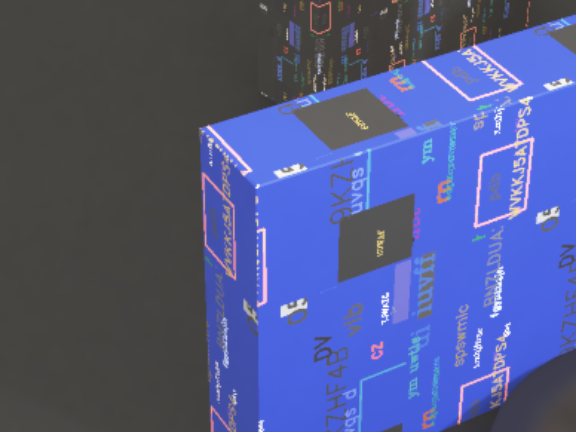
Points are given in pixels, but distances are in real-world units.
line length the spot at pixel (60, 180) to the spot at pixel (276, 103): 16.2 cm
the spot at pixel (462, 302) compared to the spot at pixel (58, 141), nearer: the spot at pixel (462, 302)
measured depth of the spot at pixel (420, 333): 82.2 cm
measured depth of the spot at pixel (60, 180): 105.6 cm
